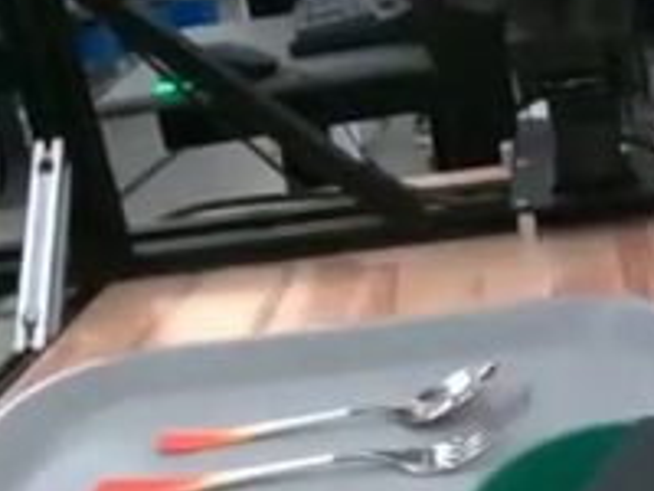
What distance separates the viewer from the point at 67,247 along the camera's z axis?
83.0 cm

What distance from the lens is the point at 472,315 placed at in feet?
1.932

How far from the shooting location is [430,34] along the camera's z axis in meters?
1.218

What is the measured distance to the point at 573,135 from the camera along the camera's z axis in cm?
74.4

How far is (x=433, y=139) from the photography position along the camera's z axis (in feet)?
4.074

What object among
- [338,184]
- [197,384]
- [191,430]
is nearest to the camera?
[191,430]

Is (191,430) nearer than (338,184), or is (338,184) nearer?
(191,430)

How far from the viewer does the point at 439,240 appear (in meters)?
0.797

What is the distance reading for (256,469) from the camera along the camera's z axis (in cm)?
51.3

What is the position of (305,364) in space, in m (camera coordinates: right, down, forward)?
(-0.009, 0.068, 0.614)

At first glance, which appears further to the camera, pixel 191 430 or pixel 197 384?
pixel 197 384

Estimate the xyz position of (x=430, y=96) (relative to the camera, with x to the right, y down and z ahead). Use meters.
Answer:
(0.123, -0.172, 1.225)

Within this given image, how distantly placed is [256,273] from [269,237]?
0.119ft

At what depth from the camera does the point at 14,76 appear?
798 mm

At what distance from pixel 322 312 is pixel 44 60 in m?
0.270

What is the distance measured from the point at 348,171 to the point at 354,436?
33.2 cm

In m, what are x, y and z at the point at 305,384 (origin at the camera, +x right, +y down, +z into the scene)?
(-0.009, 0.078, 0.602)

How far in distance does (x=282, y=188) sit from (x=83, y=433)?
0.370 meters

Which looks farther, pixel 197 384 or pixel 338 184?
pixel 338 184

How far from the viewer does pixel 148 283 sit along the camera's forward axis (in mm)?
842

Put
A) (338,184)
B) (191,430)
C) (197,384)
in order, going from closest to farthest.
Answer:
(191,430) < (197,384) < (338,184)

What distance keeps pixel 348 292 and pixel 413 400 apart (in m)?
0.189

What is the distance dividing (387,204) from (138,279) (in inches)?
7.83
